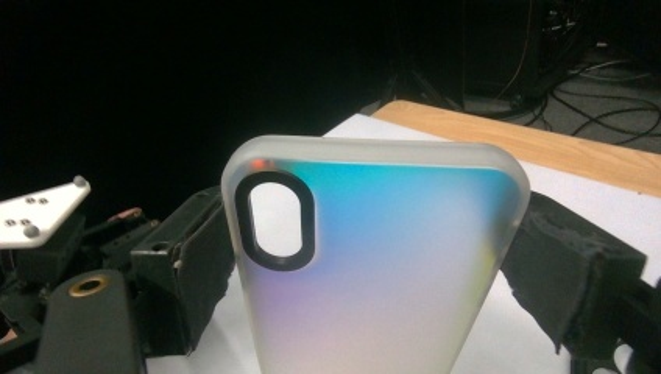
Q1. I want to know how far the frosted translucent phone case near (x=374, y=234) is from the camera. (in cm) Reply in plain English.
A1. The distance between the lens and the frosted translucent phone case near (x=374, y=234) is 7.8 cm.

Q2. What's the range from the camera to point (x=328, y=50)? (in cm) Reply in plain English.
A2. Along the camera's viewing axis, point (x=328, y=50) is 123.5 cm out.

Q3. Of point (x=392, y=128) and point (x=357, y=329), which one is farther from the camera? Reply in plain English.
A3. Between point (x=392, y=128) and point (x=357, y=329), the one that lies farther from the camera is point (x=392, y=128).

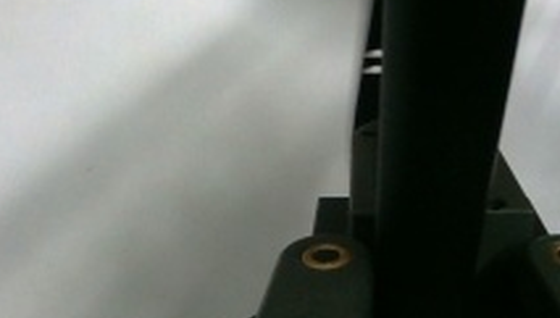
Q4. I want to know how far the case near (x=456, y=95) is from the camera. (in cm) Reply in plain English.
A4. The distance between the lens and the case near (x=456, y=95) is 5.9 cm.

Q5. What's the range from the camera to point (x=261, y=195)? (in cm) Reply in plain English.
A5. Along the camera's viewing axis, point (x=261, y=195) is 22.6 cm out.

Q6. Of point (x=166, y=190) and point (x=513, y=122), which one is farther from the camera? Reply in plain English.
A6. Between point (x=166, y=190) and point (x=513, y=122), the one that lies farther from the camera is point (x=513, y=122).

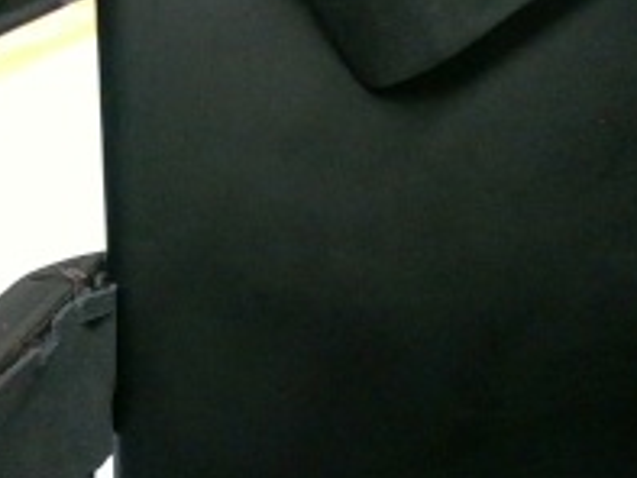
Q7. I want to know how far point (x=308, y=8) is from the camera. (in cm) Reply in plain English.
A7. The distance between the lens and point (x=308, y=8) is 7.6 cm.

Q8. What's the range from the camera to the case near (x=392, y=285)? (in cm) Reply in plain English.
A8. Along the camera's viewing axis, the case near (x=392, y=285) is 8.3 cm out.

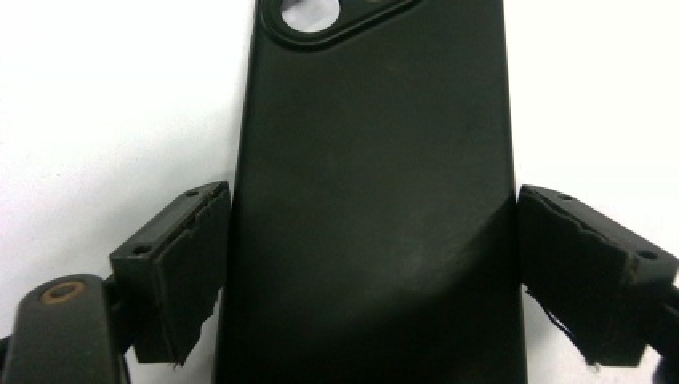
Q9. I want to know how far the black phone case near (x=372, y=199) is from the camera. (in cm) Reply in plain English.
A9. The distance between the lens and the black phone case near (x=372, y=199) is 8.5 cm.

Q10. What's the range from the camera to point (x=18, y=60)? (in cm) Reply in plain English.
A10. Along the camera's viewing axis, point (x=18, y=60) is 10.9 cm out.

